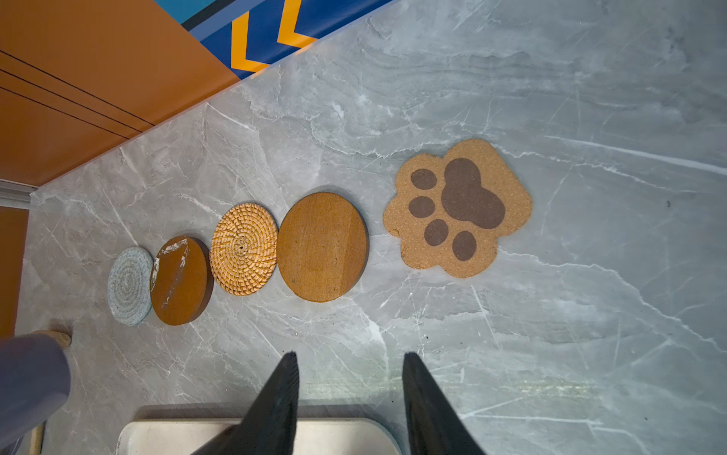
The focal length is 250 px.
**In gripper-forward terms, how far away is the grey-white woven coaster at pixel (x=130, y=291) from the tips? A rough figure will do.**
9in

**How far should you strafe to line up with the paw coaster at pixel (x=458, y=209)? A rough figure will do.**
right 4in

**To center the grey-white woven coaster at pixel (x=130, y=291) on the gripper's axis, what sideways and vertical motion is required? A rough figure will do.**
left 13in, down 7in

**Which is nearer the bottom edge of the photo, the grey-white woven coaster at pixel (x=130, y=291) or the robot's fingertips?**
the robot's fingertips

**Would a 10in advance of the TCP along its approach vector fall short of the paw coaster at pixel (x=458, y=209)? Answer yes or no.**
no

